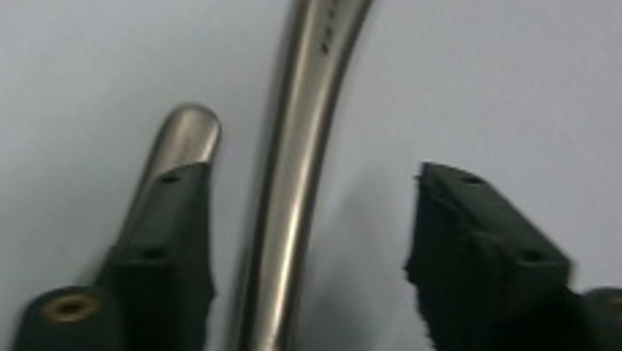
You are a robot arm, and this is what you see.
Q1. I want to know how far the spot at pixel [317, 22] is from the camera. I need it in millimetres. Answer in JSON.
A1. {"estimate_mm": 144}

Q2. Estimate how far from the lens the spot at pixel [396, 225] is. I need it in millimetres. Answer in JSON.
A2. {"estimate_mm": 131}

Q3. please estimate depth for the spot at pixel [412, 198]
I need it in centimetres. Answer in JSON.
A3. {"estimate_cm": 13.4}

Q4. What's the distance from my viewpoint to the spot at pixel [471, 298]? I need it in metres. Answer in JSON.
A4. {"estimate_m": 0.080}

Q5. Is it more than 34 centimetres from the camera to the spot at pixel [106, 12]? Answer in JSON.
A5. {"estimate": false}

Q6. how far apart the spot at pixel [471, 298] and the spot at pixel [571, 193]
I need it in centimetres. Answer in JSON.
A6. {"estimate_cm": 7.3}

